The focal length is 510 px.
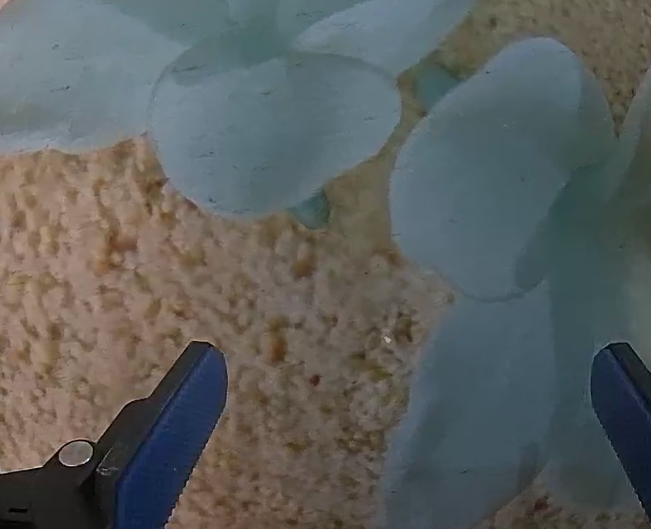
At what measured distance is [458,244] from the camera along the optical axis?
6.04 inches

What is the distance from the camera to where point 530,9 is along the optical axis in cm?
14.5

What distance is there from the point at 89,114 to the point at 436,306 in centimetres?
12.0

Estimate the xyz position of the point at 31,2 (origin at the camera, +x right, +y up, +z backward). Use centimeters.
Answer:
(-9.7, 7.7, -12.5)

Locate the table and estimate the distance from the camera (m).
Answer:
[96, 257], 0.140 m

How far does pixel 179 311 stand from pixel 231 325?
1.6 cm

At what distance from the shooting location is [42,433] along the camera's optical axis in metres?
0.145

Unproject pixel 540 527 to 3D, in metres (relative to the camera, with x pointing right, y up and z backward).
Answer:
(0.082, -0.111, -0.176)

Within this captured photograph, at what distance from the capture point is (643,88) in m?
0.155

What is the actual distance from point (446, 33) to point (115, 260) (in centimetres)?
12.1

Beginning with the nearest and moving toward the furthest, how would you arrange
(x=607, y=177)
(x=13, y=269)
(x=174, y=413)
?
(x=174, y=413)
(x=13, y=269)
(x=607, y=177)

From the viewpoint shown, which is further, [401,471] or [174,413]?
[401,471]

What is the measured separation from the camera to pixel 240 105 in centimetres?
13.9

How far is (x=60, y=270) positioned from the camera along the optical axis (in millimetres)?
139

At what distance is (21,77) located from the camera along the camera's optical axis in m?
0.129

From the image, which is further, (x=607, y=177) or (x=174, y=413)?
(x=607, y=177)

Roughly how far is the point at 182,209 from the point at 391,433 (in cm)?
9.5

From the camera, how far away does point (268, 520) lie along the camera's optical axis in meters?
0.159
